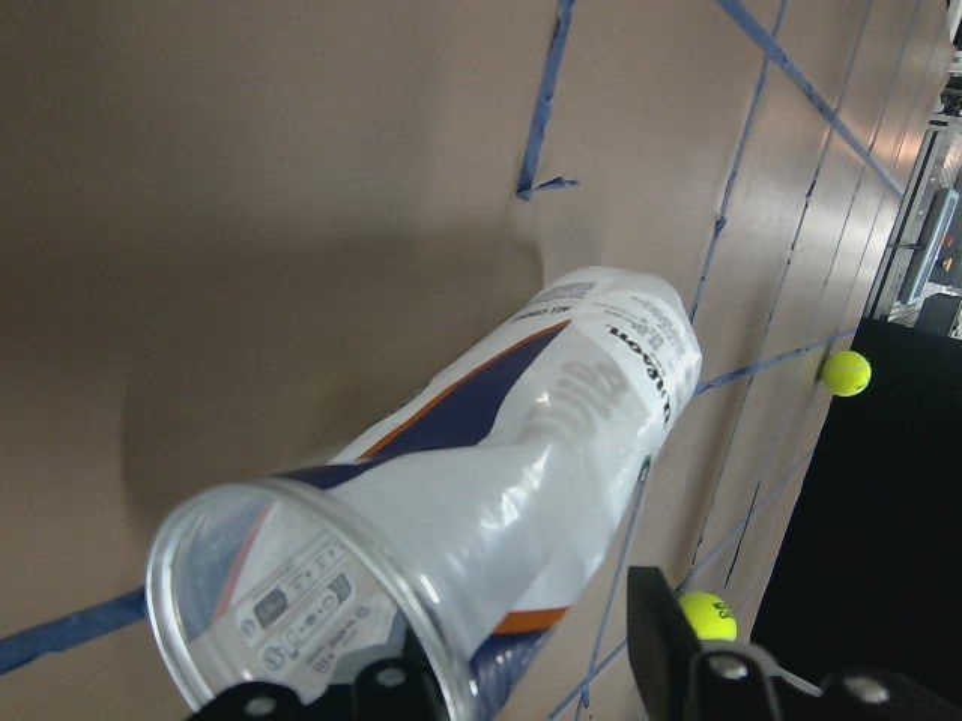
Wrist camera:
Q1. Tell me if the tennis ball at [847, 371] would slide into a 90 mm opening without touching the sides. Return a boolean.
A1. True

